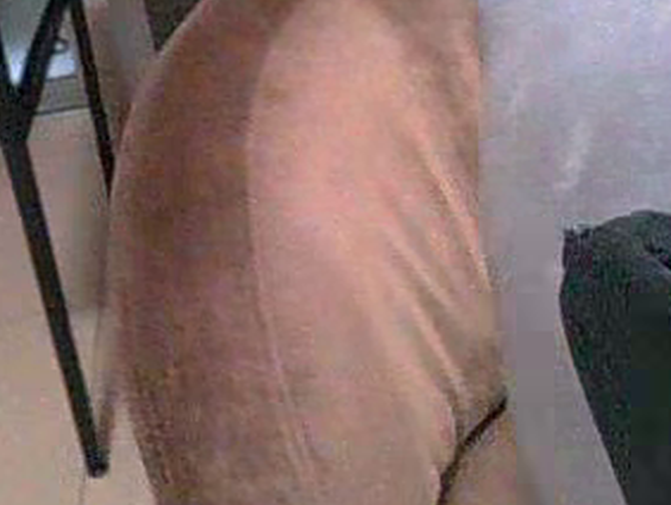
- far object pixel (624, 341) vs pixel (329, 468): Pixel (329, 468)
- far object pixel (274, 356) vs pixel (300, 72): Pixel (300, 72)
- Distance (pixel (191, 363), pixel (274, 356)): 0.043 meters
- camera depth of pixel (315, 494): 0.503 meters
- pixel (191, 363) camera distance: 0.493 meters
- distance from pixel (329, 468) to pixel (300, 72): 0.238 meters
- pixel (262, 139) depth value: 0.559 meters
